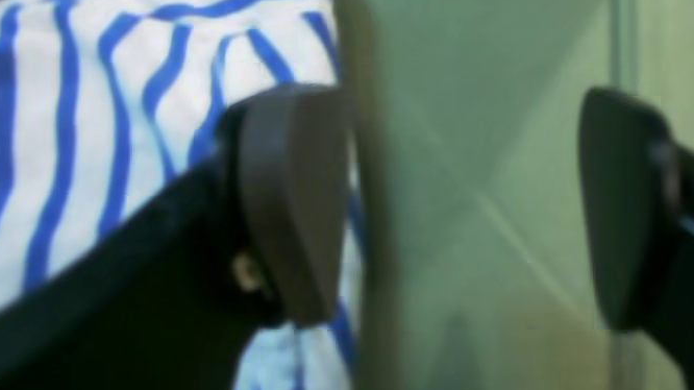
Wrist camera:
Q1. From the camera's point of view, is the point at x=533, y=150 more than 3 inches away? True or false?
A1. True

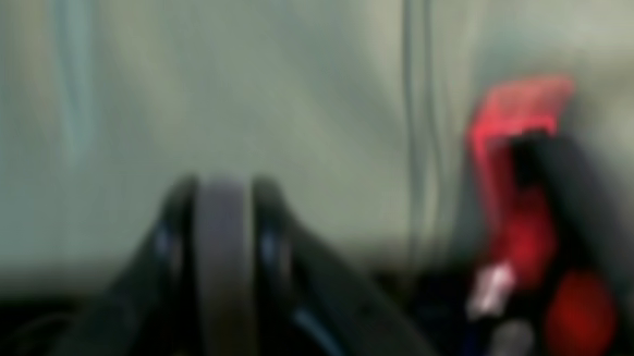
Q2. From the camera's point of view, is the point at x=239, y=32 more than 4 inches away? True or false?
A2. True

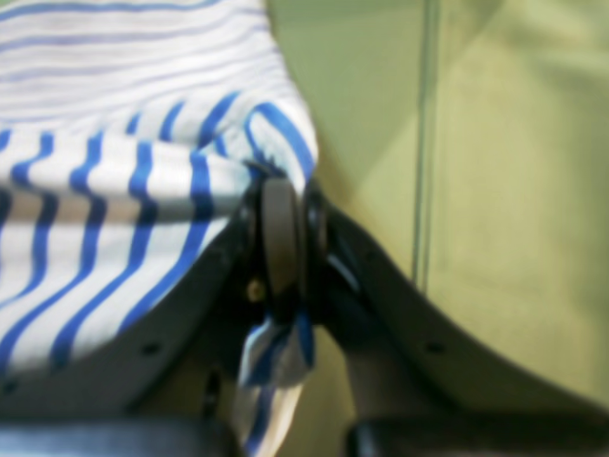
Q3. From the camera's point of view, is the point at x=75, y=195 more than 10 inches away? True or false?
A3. False

